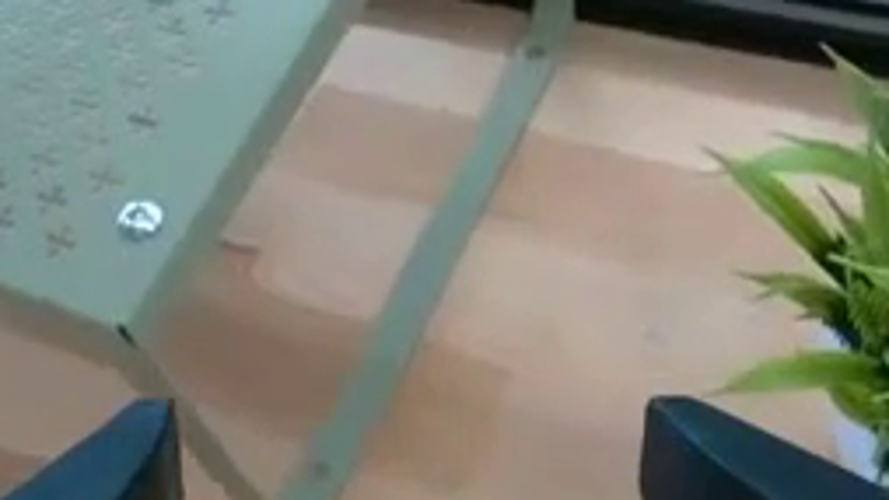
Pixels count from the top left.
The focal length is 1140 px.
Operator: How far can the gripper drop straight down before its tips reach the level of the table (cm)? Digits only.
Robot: 20.3
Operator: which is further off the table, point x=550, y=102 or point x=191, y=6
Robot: point x=191, y=6
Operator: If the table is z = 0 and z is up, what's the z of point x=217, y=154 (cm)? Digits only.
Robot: 13.7
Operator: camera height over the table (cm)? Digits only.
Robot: 30.4
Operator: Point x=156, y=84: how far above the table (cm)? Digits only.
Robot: 13.7
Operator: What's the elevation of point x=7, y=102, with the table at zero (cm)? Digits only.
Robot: 13.7
